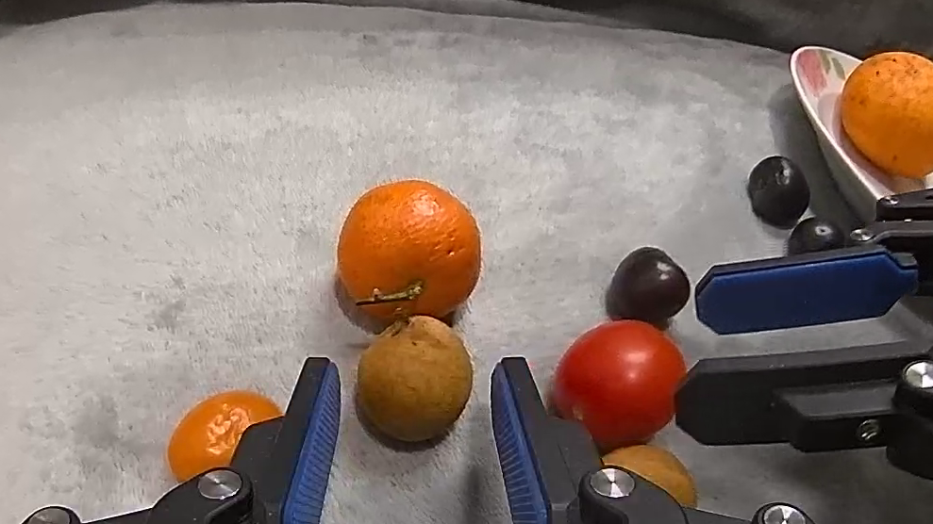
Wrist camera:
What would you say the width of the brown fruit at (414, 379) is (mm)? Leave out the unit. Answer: 28
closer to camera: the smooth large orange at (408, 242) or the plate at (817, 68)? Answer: smooth large orange
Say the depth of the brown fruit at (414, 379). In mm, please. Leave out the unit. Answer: 122
